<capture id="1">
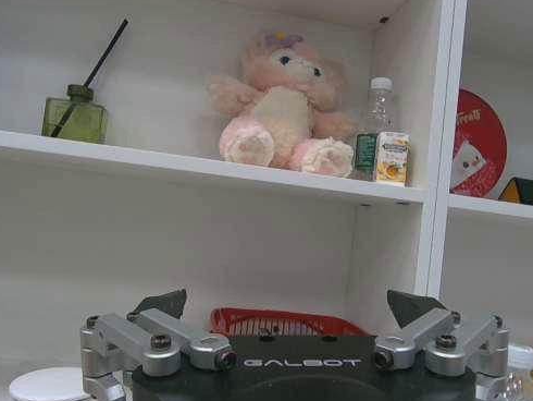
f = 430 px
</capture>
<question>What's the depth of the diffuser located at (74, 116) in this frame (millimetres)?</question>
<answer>The camera is 687 mm from the diffuser located at (74, 116).</answer>
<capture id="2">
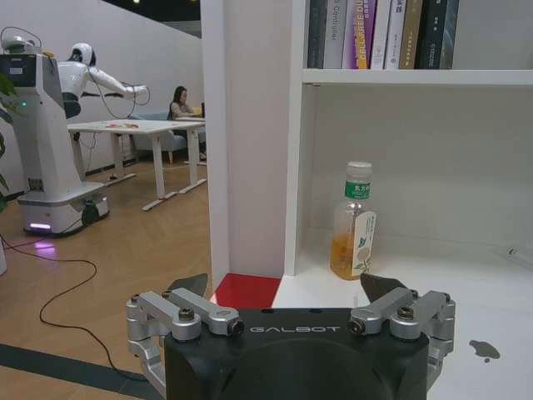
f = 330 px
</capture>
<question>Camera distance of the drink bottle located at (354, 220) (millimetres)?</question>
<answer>Depth: 537 mm.</answer>
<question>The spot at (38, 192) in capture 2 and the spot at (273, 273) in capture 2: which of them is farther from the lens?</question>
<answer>Farther: the spot at (38, 192) in capture 2</answer>
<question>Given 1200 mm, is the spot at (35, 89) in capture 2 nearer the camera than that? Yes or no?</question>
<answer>no</answer>
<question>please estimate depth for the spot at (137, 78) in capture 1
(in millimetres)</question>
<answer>Around 745 mm.</answer>
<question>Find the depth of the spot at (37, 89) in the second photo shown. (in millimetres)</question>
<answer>Estimated at 2156 mm.</answer>
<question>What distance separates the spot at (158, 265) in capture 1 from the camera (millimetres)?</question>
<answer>That's 741 mm.</answer>
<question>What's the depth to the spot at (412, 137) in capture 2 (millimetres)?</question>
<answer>Roughly 686 mm.</answer>
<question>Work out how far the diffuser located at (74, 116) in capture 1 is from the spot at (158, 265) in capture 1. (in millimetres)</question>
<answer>Roughly 284 mm.</answer>
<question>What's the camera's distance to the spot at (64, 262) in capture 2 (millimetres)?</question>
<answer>It's 2097 mm away.</answer>
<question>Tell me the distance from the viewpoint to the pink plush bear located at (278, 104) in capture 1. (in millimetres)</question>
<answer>I'd say 675 mm.</answer>
